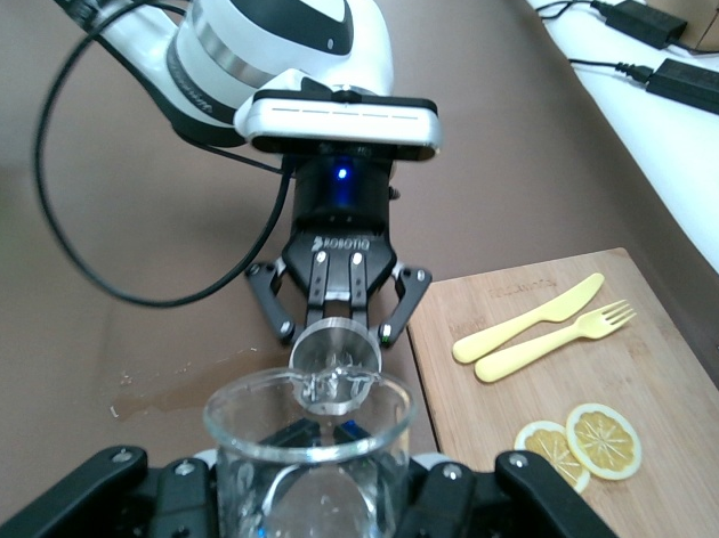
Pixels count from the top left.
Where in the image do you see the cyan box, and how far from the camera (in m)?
The camera can't see the cyan box from here.
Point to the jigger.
column 332, row 358
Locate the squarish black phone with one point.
I can't see the squarish black phone here.
